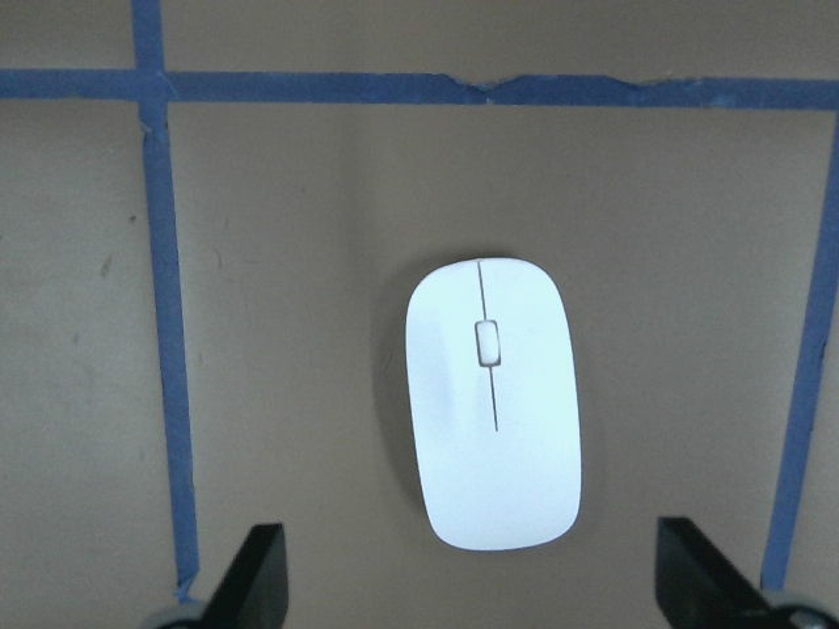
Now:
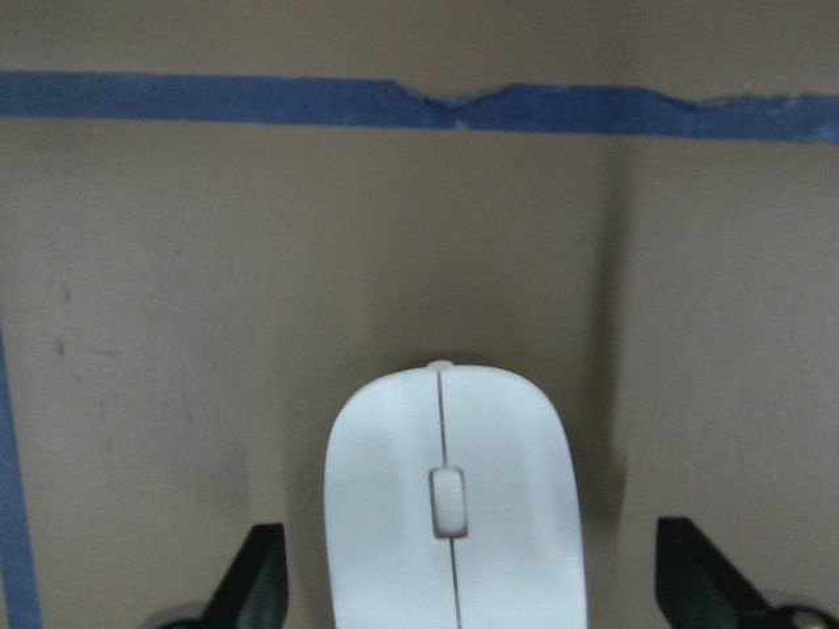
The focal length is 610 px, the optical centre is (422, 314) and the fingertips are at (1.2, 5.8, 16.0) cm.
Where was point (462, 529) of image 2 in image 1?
[497, 359]
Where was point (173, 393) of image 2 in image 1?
[296, 287]
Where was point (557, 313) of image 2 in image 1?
[555, 224]
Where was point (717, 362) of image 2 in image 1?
[659, 255]
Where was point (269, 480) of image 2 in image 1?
[361, 347]
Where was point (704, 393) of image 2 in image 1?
[651, 276]
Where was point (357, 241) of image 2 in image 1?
[423, 179]
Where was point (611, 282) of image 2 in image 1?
[588, 202]
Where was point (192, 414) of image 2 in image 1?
[308, 301]
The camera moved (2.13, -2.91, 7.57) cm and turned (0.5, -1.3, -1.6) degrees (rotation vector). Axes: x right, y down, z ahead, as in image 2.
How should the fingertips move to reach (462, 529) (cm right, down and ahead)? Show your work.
Same point in image 1: (497, 359)
Lens distortion: small
Without the rotation = (497, 359) rotated by (-0.5, 1.3, 1.6) degrees = (510, 367)
Disparity in y = 367 - 529 = -162 px
Pixels from centre = 367 - 314 = 53 px
Depth = (focal length * move down - pixels from centre * move ahead) / disparity = (610 * (-2.91) - 53 * 7.57) / (-162) = (-1775.1 - 401.21) / (-162) = -2176.31 / (-162) = 13.4 cm
Right of the camera = (x - centre x) * depth / focal length = (462 - 422) * 13.4 / 610 = 0.9 cm
Down from the camera = (y - centre y) * depth / focal length = (529 - 314) * 13.4 / 610 = 4.7 cm
Offset = (right, down, depth) - fingertips = (0.9, 4.7, 13.4) - (1.2, 5.8, 16.0) = (-0.3, -1.1, -2.6) cm
Between the fingers? maybe
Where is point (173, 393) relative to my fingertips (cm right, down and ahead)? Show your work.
Same point in image 1: (296, 287)
Lens distortion: small
Without the rotation = (296, 287) rotated by (-0.5, 1.3, 1.6) degrees = (311, 289)
Disparity in x = 311 - 173 = 138 px
Pixels from centre = 311 - 422 = -111 px
Depth = (focal length * move right - pixels from centre * move ahead) / disparity = (610 * 2.13 - (-111) * 7.57) / 138 = (1299.3 - (-840.27)) / 138 = 2139.57 / 138 = 15.5 cm
Right of the camera = (x - centre x) * depth / focal length = (173 - 422) * 15.5 / 610 = -6.3 cm
Down from the camera = (y - centre y) * depth / focal length = (393 - 314) * 15.5 / 610 = 2.0 cm
Offset = (right, down, depth) - fingertips = (-6.3, 2.0, 15.5) - (1.2, 5.8, 16.0) = (-7.5, -3.8, -0.5) cm
Between the fingers? no
